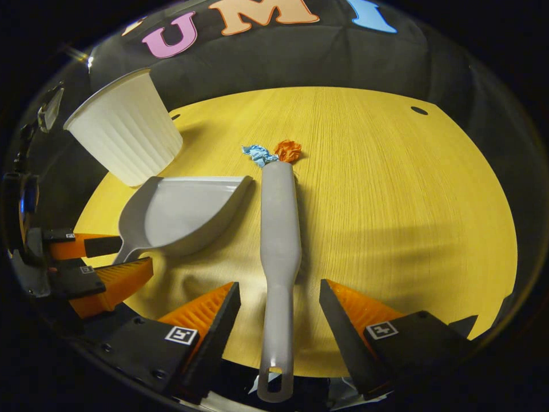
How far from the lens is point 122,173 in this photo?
0.285 metres

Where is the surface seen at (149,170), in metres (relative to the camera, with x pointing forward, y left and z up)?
(0.321, 0.255, 0.090)

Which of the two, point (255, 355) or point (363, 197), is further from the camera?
point (363, 197)

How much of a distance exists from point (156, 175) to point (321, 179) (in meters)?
0.324

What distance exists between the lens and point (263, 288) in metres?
0.171

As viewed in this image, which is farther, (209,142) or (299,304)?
(209,142)

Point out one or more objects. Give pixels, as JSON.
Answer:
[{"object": "broom", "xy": [279, 229]}]

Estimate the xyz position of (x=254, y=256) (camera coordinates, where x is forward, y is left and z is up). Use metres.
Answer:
(0.195, 0.021, -0.060)

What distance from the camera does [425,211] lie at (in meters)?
0.180

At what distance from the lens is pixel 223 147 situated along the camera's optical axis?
1.059 feet

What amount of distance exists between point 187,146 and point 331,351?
464mm

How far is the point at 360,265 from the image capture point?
0.544ft

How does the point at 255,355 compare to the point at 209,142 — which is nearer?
the point at 255,355

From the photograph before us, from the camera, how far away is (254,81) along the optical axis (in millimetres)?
550

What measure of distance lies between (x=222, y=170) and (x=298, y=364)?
308 millimetres

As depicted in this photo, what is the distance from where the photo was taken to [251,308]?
6.35 inches

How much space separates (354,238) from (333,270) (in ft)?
0.147

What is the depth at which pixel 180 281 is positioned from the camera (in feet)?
0.629
